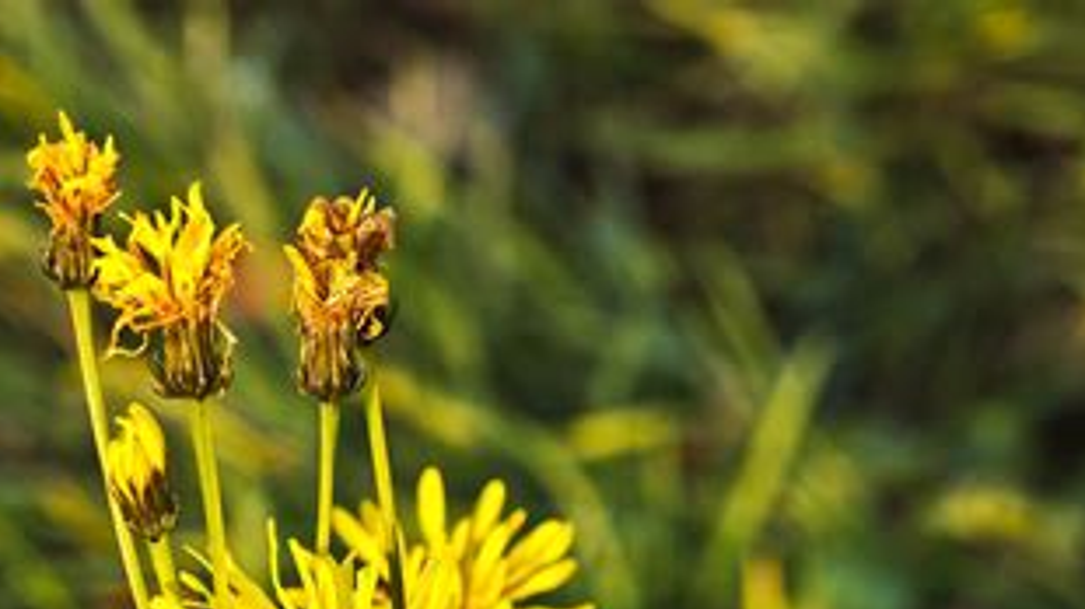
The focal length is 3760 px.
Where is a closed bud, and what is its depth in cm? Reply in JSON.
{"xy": [141, 474], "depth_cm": 28.7}
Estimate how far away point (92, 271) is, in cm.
28.9
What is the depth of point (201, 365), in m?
0.29
